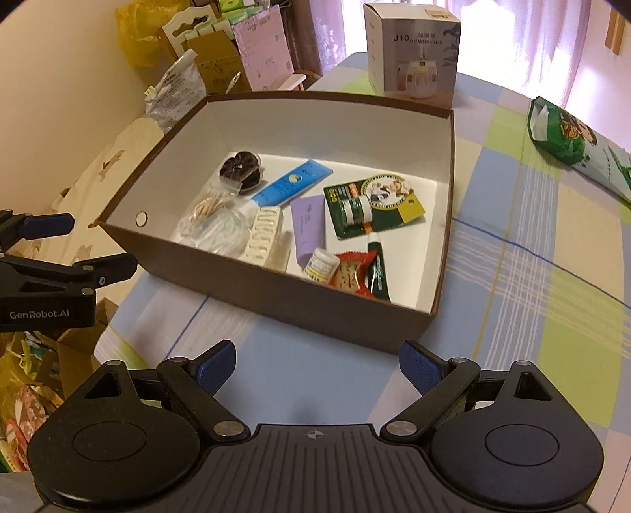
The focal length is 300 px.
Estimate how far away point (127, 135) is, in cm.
120.1
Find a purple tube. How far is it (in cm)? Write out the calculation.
Location: (307, 210)
Edge pixels: (293, 234), (324, 230)
Size in the image = sqrt((324 - 293)^2 + (234 - 230)^2) = 31 px
Physical size: about 3.5 cm
Depth = focal length * physical size / size in the image = 300 * 3.5 / 31 = 33.9 cm
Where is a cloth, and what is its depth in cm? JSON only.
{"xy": [537, 285], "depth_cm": 28.1}
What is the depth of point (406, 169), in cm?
37.6
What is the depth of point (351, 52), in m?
1.330
